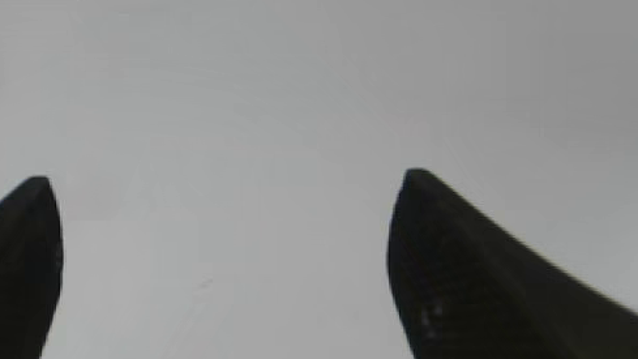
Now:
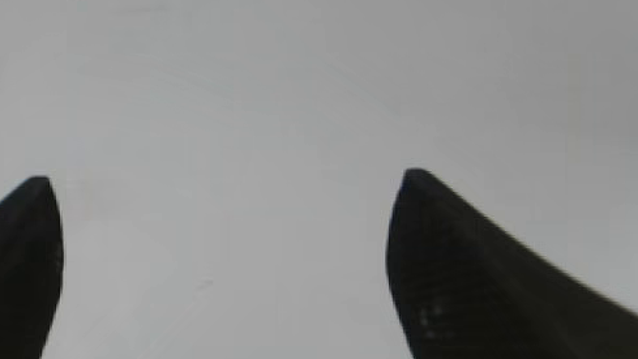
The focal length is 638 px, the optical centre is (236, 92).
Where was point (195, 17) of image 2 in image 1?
[195, 18]
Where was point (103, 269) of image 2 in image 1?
[104, 268]
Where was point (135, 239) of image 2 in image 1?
[135, 239]
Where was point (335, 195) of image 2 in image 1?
[335, 195]
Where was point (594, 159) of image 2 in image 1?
[593, 160]
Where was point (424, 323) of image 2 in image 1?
on the gripper
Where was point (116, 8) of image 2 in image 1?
[117, 8]
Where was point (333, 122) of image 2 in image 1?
[333, 122]
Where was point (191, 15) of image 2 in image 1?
[191, 15]
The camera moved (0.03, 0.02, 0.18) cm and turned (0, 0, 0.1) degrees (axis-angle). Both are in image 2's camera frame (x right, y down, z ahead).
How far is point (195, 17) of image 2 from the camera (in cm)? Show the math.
Same point in image 1: (195, 18)
Lens distortion: small
Without the rotation = (195, 18) rotated by (0, 0, -0.1) degrees = (195, 18)
Shift in y = 18 - 17 = 1 px, too small to triangulate
Depth: about 43.3 cm
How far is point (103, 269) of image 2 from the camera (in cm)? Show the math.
Same point in image 1: (104, 268)
Lens distortion: small
Without the rotation = (104, 268) rotated by (0, 0, -0.1) degrees = (104, 268)
Shift in x = 104 - 103 = 1 px, too small to triangulate
Depth: about 32.5 cm
